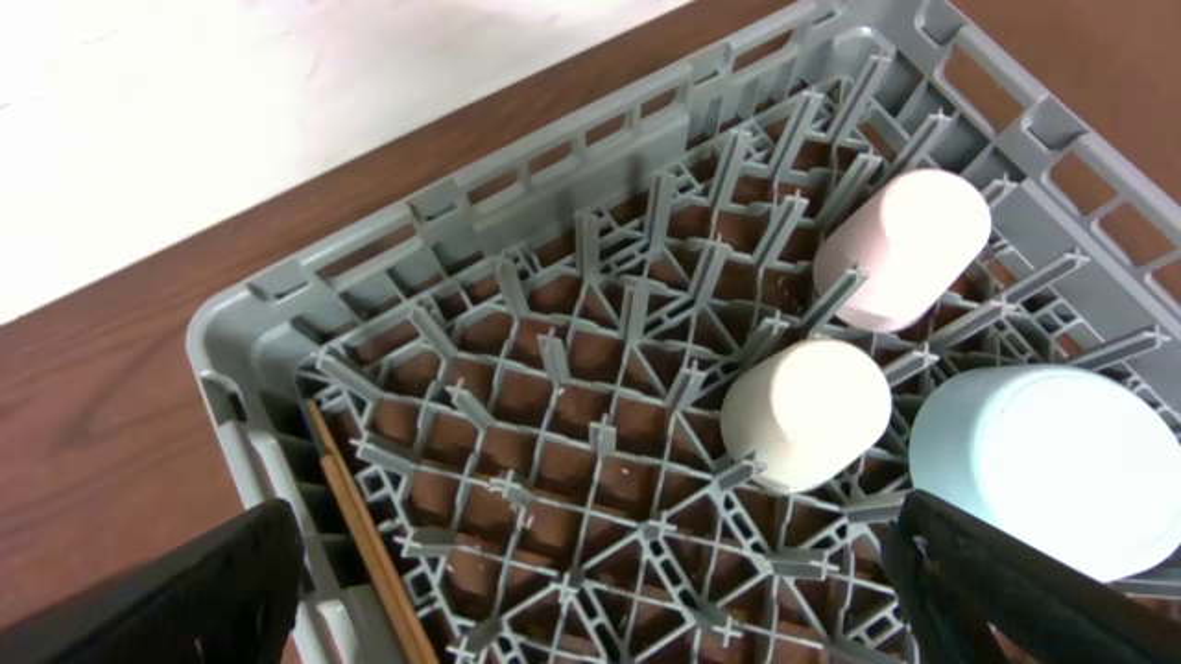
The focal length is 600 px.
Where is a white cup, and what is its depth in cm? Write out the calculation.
Position in the image: (809, 414)
Opposite edges: (743, 459), (873, 361)
Apparent size = sqrt((873 - 743)**2 + (459 - 361)**2) = 163 px
Physical size ~ 8.2 cm
Depth = focal length * physical size / apparent size = 600 * 8.2 / 163 = 30.2 cm
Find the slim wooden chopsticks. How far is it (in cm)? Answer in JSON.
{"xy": [369, 552], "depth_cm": 33.9}
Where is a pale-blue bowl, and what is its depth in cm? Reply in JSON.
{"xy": [1043, 469], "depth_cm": 27.2}
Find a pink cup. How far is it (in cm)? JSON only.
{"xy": [906, 249], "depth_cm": 30.9}
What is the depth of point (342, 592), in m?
0.30
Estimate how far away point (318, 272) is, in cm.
35.5
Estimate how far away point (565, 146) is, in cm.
39.0
